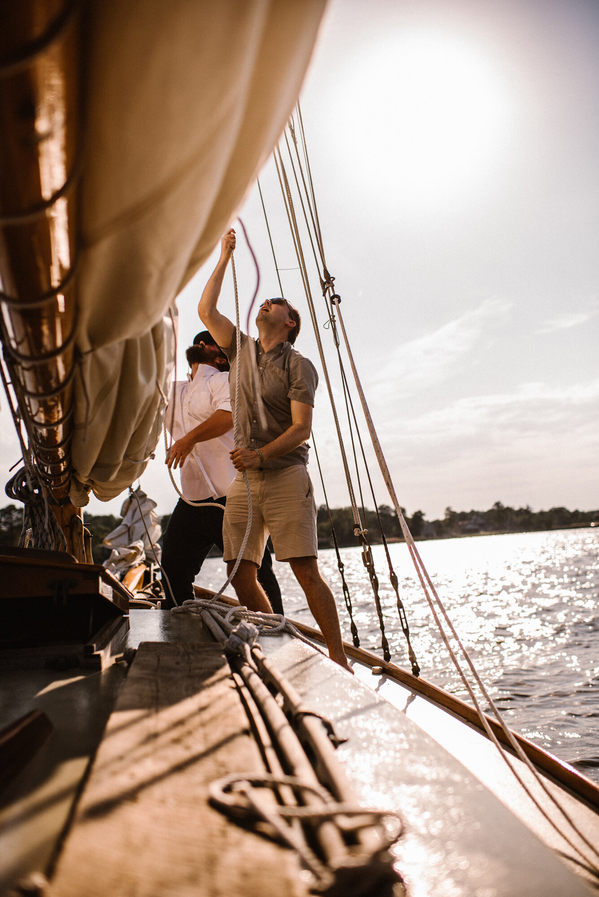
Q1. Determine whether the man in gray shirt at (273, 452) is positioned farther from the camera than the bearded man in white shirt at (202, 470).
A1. no

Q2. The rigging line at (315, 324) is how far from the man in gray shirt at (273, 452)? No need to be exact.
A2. 1.0 metres

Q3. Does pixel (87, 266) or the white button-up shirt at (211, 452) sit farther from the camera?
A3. the white button-up shirt at (211, 452)

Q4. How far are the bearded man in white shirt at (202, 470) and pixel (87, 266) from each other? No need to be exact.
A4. 2.3 metres

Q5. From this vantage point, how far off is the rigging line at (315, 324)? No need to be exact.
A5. 3.8 metres

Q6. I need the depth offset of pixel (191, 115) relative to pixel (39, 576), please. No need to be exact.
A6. -0.8 metres

